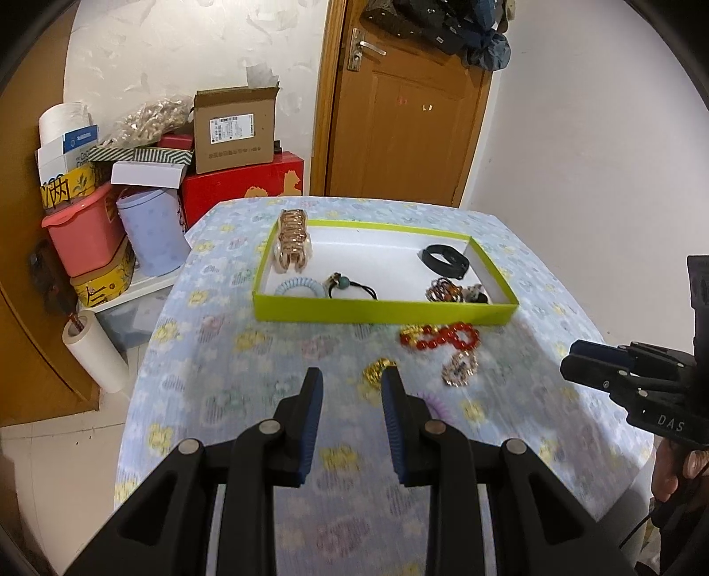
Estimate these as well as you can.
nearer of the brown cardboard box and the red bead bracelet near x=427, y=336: the red bead bracelet
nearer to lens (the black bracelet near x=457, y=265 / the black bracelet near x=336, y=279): the black bracelet near x=336, y=279
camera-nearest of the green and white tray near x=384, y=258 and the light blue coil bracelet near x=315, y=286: the light blue coil bracelet
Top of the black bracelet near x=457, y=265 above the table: 0.02 m
